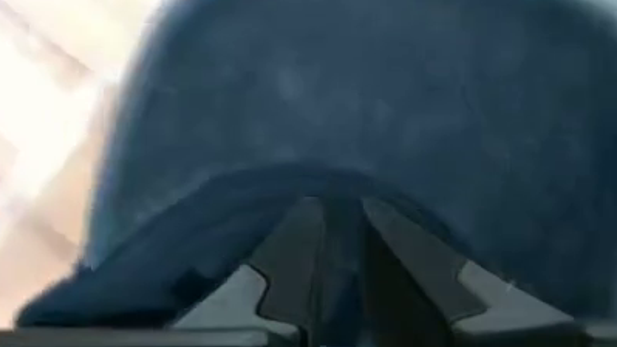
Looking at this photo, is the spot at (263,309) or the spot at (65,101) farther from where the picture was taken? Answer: spot at (65,101)
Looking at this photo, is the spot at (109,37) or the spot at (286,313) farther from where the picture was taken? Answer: spot at (109,37)
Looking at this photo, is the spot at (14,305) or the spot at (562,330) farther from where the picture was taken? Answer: spot at (14,305)
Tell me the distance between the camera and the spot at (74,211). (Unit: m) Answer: 0.33
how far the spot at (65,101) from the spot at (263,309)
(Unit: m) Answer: 0.33
